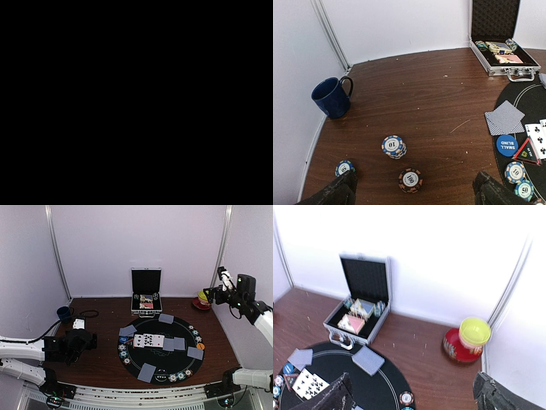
How far is the dark blue mug at <331, 97> laterally from where the fingertips are?
Answer: That's 20.4 cm left.
From this vantage point, how far off is the dark blue mug at <331, 97>?
Answer: Around 31.6 cm.
